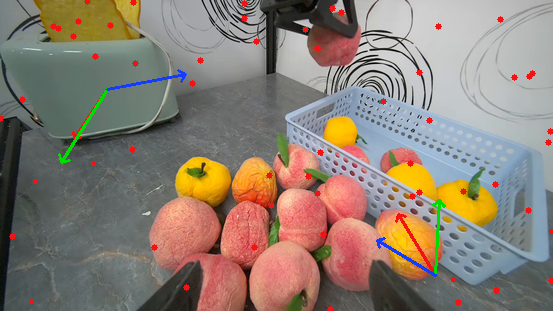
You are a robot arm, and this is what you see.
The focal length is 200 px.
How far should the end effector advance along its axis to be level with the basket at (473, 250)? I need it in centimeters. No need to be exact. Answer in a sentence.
The basket at (473, 250) is 9 centimetres ahead.

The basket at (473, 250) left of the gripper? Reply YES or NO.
NO

